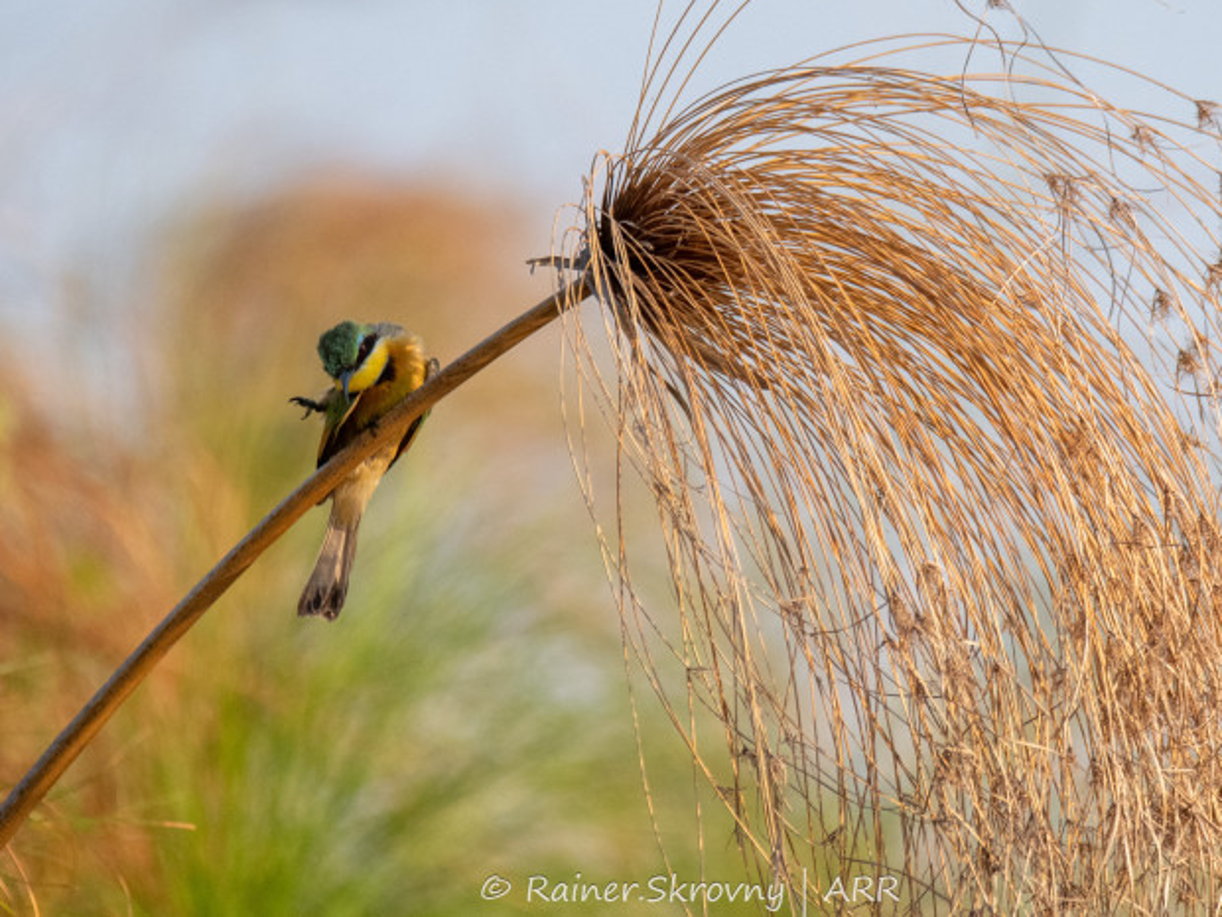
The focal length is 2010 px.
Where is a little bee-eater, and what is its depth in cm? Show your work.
Location: (347, 419)
Opposite edges: (324, 616), (379, 324)
Size in the image = sqrt((379 - 324)^2 + (616 - 324)^2) = 297 px
Actual size: about 13.5 cm
Depth = focal length * actual size / size in the image = 2010 * 13.5 / 297 = 91.4 cm
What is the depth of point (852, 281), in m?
0.753
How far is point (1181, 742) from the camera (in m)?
0.698
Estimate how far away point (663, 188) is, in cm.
74.5
